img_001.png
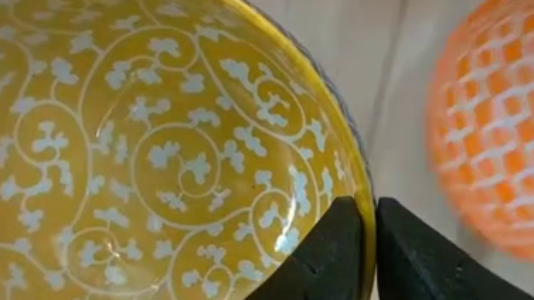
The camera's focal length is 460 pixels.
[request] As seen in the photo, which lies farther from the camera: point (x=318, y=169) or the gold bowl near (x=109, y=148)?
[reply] the gold bowl near (x=109, y=148)
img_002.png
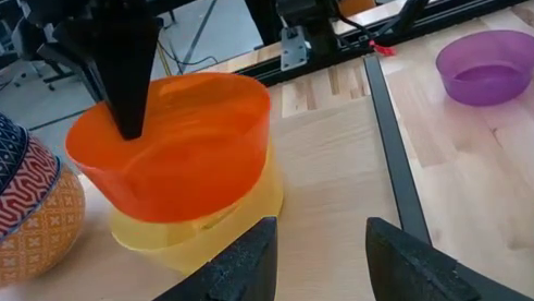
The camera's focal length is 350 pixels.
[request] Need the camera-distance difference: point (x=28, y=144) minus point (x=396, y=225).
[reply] approx. 3.0 in
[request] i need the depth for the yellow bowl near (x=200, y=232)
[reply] approx. 7.8 in
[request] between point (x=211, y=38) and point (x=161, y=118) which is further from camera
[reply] point (x=211, y=38)
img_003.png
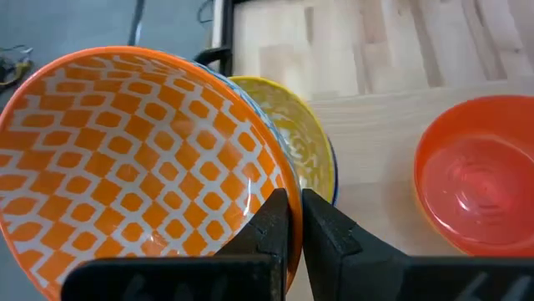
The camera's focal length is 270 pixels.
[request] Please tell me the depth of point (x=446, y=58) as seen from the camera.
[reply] approx. 16.1 in
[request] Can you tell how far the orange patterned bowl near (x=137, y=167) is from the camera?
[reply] approx. 5.7 in
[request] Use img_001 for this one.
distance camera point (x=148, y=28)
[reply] approx. 5.1 in
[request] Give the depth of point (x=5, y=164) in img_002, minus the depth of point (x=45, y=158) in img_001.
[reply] 3.9 in
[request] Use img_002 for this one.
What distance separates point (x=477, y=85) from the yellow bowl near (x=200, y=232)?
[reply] approx. 15.7 in
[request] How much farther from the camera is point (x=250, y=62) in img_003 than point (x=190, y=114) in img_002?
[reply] 9.9 in
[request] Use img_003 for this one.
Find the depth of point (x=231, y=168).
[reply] approx. 5.4 in
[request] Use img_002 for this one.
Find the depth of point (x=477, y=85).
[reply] approx. 16.9 in
